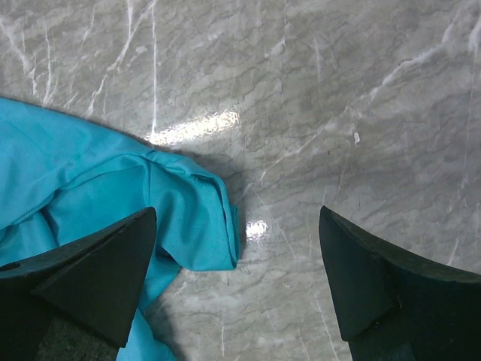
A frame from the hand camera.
Is the fingertip distance to the cloth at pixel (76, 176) shorter than 0.087 m? (Y/N)
N
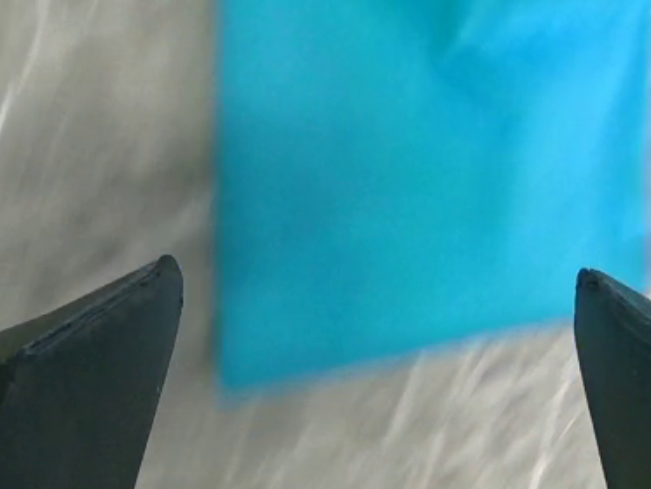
Is the fingertip distance to the teal cloth at pixel (437, 39) shorter than 0.4 m? (Y/N)
Y
